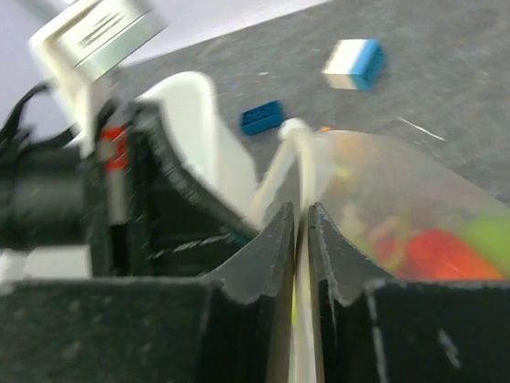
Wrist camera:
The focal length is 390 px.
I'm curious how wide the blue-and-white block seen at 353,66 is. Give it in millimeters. Somewhere near 77 millimeters.
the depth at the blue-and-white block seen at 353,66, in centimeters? Approximately 51.8 centimeters.
